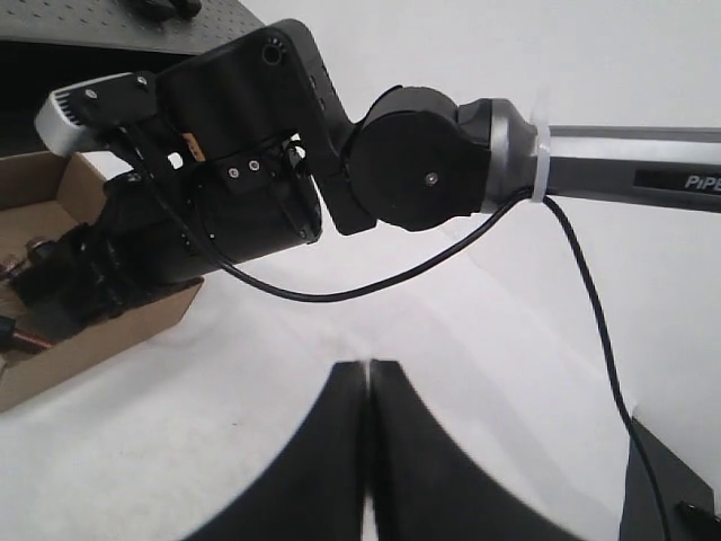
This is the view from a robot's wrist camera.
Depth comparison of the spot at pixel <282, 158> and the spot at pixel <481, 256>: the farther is the spot at pixel <481, 256>.
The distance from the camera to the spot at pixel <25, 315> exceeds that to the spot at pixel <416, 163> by 0.092m.
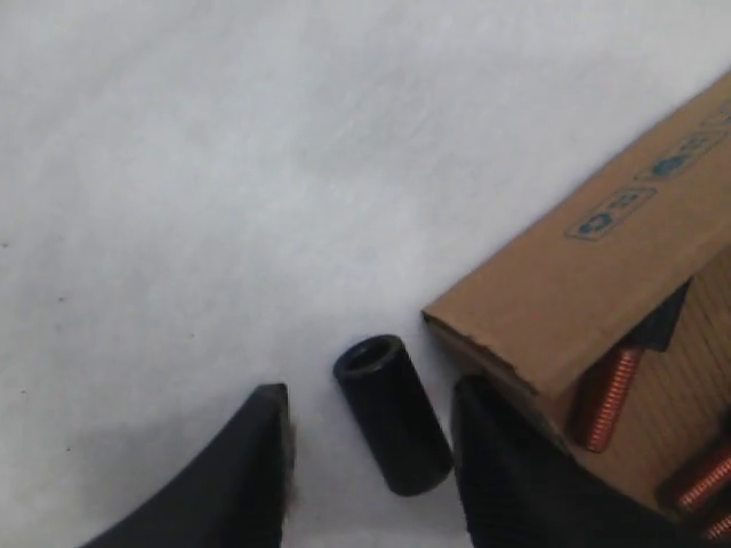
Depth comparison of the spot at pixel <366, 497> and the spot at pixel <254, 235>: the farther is the spot at pixel <366, 497>.
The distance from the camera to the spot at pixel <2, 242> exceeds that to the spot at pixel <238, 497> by 0.035m.
